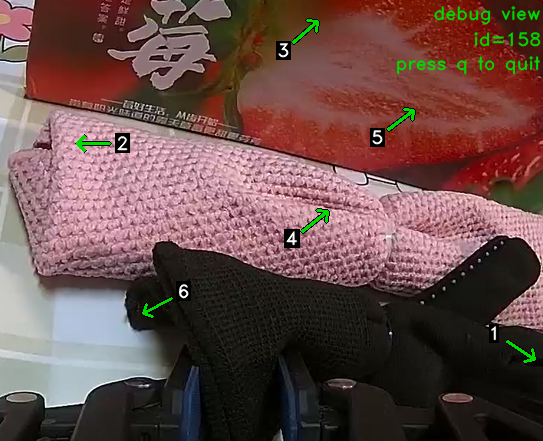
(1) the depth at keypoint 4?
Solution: ~7.9 in
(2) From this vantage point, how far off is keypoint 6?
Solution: ~6.3 in
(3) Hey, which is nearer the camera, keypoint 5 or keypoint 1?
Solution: keypoint 1
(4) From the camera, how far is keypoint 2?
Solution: ~6.8 in
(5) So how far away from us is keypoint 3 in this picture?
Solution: ~7.8 in
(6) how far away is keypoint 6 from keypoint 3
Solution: ~5.0 in
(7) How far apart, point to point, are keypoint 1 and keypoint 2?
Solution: ~7.2 in
